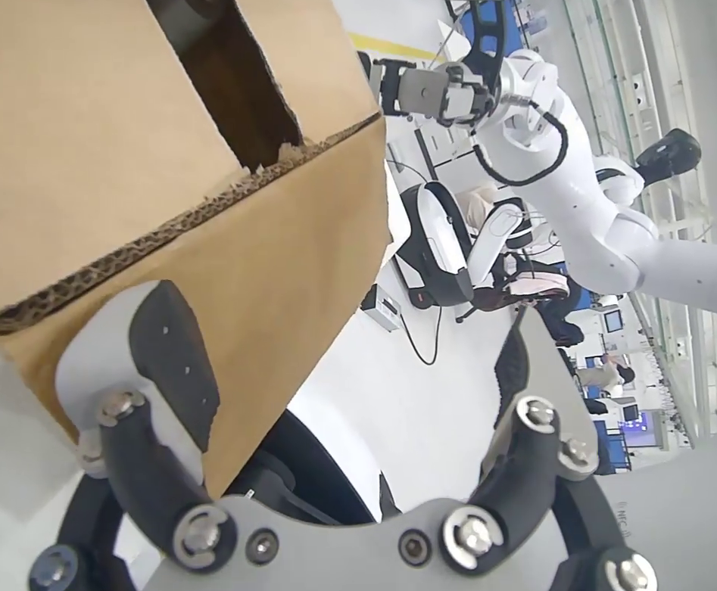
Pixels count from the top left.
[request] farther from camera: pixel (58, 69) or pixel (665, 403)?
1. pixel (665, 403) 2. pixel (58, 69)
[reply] 1. pixel (665, 403)
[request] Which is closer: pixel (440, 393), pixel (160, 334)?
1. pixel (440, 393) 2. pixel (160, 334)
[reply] 2. pixel (160, 334)
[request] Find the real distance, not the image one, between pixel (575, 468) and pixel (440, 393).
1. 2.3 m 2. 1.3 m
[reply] 1. 2.3 m
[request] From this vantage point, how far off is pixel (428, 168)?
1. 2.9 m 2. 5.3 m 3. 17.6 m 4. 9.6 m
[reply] 1. 2.9 m
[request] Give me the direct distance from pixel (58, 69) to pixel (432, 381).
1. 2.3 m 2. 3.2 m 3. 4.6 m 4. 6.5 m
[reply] 1. 2.3 m
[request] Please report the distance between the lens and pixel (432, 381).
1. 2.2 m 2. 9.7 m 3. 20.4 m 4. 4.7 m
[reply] 1. 2.2 m
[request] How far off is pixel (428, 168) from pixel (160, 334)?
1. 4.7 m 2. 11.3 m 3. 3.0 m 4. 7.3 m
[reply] 3. 3.0 m
